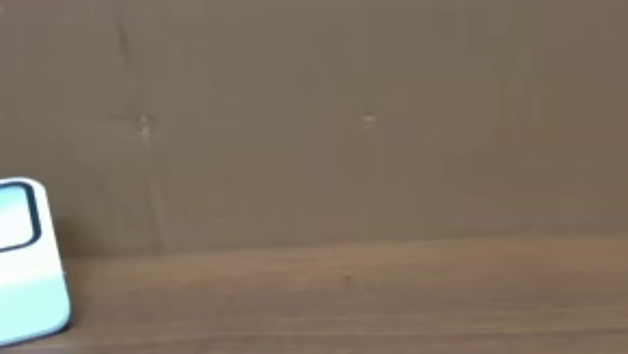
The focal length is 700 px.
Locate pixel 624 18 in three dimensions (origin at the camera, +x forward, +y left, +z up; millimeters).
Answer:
(569, -251, 127)

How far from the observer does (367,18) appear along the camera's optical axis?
0.579 m

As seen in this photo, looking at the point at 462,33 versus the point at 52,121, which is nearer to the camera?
the point at 462,33

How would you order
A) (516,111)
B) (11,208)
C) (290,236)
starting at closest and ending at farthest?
1. (11,208)
2. (516,111)
3. (290,236)

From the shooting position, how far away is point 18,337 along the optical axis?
1.655ft

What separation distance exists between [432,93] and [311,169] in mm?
122

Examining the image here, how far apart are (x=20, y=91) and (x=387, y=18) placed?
0.314m

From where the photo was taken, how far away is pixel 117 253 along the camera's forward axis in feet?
2.162

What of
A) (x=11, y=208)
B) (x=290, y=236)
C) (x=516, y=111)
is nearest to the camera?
(x=11, y=208)

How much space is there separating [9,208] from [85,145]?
0.100m

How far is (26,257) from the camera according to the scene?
1.656 feet

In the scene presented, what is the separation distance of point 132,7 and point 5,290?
244 millimetres

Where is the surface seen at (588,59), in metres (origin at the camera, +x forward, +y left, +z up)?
(0.581, -0.226, 0.096)

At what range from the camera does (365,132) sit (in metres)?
0.610

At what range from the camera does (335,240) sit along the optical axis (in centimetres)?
64.4

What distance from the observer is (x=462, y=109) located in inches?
23.60

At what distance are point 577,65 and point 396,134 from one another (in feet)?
0.523

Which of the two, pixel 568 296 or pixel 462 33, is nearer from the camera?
pixel 568 296

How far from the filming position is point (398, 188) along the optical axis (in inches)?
24.63

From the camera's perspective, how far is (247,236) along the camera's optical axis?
2.124ft

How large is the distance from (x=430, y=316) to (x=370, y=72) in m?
0.212

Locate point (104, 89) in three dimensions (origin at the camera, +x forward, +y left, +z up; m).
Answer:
(0.608, 0.175, 0.072)

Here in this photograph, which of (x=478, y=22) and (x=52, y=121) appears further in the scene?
(x=52, y=121)
